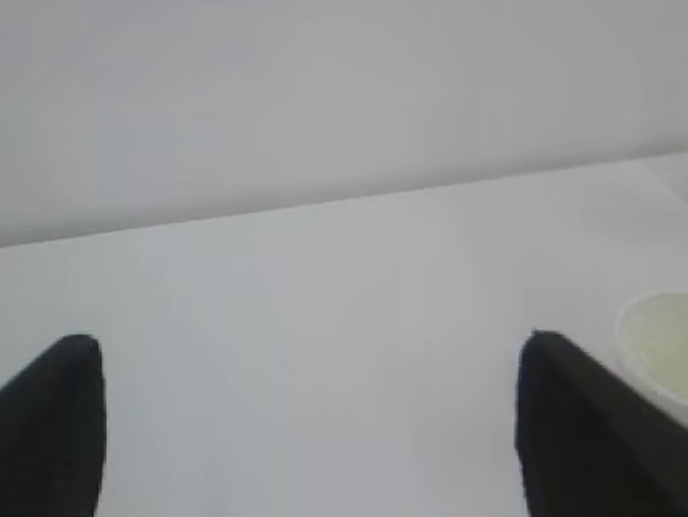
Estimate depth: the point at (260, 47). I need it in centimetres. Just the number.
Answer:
63.2
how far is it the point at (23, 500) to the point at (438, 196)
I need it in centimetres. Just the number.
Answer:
65.1
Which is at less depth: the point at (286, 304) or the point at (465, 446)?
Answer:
point at (465, 446)
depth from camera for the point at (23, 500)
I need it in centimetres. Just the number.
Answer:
8.7
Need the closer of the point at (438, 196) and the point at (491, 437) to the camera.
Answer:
point at (491, 437)
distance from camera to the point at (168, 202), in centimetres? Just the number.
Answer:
70.6
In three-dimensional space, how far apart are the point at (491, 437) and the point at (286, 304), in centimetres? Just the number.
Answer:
18.0
